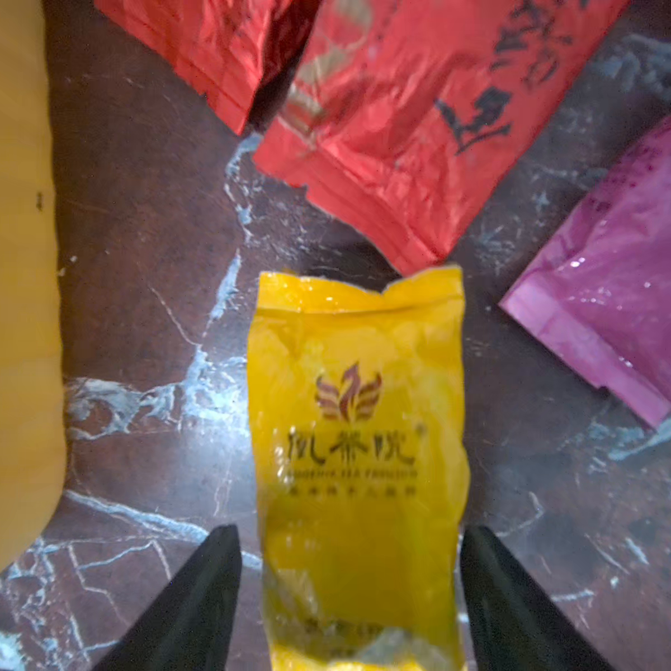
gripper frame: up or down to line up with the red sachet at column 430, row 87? Up.
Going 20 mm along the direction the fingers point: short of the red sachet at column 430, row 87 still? Yes.
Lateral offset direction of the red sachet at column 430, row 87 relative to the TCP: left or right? Right.
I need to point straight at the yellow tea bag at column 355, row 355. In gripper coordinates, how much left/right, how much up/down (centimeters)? Right 0.1 cm, then up 4.3 cm.
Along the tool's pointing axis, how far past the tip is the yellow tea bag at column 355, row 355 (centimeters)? 1.6 cm.
